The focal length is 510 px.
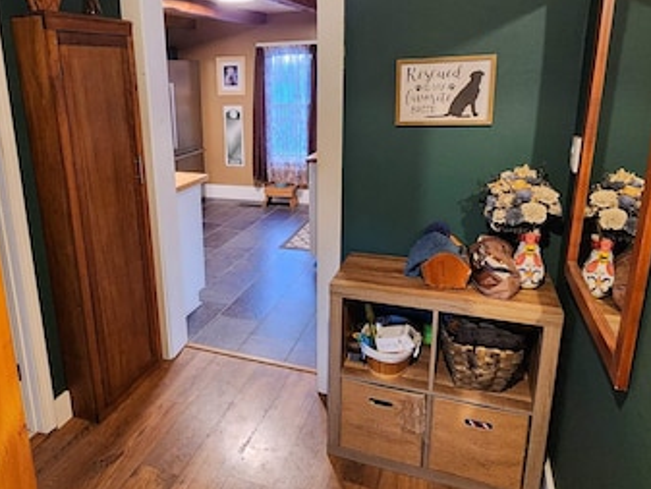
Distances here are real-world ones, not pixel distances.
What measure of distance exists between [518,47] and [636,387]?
1294 millimetres

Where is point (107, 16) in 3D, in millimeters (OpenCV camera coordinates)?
(-1036, -1082, 2207)

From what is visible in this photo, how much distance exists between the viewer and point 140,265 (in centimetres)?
248

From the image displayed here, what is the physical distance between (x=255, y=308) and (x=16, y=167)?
1.99 m

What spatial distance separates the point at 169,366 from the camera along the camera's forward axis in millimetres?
2766

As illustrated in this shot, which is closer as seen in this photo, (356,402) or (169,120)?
(356,402)

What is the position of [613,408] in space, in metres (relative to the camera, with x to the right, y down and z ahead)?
(0.69, 0.40, 1.40)

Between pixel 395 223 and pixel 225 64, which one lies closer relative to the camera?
pixel 395 223

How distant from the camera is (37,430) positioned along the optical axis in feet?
7.13

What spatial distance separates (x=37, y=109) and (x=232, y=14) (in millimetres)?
3881

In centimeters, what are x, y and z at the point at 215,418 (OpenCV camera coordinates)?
(-54, 81, 239)

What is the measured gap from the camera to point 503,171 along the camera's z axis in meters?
2.12

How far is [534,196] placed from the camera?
190 cm

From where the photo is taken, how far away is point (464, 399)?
6.54 ft

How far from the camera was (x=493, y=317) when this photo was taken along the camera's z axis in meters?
1.86

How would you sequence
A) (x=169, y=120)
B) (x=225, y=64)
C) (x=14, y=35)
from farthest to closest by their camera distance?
(x=225, y=64) → (x=169, y=120) → (x=14, y=35)

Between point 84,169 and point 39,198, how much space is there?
0.23m

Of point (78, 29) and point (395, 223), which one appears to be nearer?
point (78, 29)

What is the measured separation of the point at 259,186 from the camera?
21.1ft

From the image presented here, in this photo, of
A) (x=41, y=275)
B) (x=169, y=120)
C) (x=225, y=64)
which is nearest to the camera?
(x=41, y=275)

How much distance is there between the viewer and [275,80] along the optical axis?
19.8ft

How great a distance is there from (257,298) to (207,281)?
57 centimetres

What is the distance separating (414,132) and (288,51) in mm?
4235
